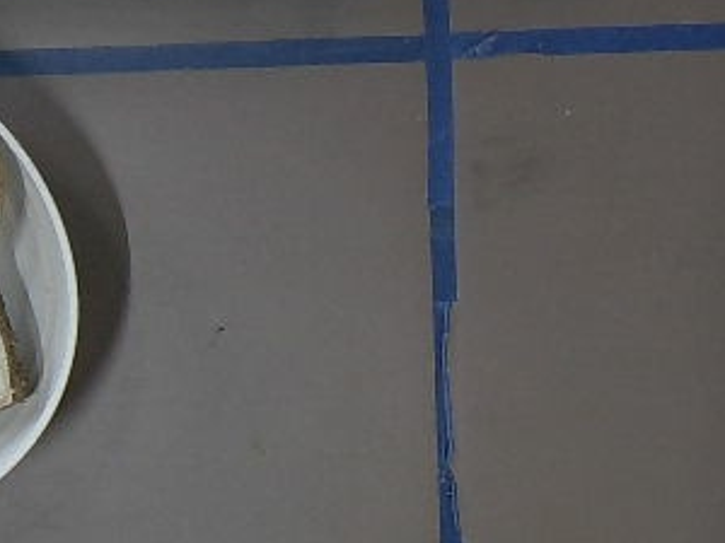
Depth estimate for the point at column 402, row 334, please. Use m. 0.463m.
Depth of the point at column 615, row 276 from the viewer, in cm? 45.3cm.
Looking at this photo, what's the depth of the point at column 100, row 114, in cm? 45.5cm.
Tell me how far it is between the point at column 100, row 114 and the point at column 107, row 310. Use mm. 78mm.
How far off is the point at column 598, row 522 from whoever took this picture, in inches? 18.6in.
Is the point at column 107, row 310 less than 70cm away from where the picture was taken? Yes.
